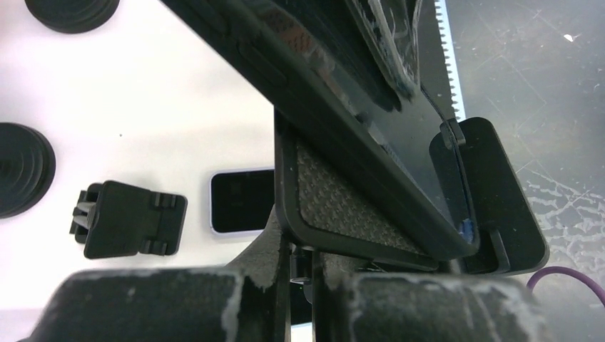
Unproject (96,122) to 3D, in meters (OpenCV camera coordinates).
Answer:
(-0.259, -0.061, 0.376)

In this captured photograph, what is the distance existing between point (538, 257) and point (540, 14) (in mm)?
480

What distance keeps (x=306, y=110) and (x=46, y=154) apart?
41.7 centimetres

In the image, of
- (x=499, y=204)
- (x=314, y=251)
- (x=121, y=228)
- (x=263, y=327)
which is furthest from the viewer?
(x=121, y=228)

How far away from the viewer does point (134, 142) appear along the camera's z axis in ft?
1.225

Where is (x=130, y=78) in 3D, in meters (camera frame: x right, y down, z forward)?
(-0.223, -0.119, 0.388)

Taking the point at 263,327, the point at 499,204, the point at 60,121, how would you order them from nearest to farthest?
1. the point at 263,327
2. the point at 499,204
3. the point at 60,121

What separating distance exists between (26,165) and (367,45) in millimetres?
423

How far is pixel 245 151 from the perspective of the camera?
1.241ft

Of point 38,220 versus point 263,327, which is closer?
point 263,327

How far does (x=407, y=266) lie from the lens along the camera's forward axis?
0.099 m

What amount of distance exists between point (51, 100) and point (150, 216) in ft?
0.679

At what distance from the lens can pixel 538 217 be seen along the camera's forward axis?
37.9 centimetres

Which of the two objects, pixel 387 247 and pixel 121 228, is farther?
pixel 121 228

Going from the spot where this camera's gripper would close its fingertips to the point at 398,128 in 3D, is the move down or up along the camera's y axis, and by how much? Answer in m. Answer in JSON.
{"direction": "up", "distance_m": 0.032}

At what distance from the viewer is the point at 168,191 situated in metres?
0.365

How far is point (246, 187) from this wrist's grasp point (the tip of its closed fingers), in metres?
0.223

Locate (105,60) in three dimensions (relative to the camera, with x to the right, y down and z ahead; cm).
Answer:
(-25.7, -14.3, 39.1)

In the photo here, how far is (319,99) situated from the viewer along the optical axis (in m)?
0.068

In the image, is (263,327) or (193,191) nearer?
(263,327)

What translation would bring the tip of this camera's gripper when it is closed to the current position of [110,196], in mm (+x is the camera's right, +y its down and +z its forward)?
(-171, 3, 120)

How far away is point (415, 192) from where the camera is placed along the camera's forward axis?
91 millimetres

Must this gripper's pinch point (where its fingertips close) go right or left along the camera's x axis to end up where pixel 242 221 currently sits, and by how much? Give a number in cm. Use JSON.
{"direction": "left", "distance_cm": 7.3}

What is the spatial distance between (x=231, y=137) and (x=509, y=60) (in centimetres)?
38.8

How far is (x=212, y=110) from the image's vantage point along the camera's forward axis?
38.6 cm

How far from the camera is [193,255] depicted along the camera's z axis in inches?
13.91

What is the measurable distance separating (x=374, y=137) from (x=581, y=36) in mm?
538
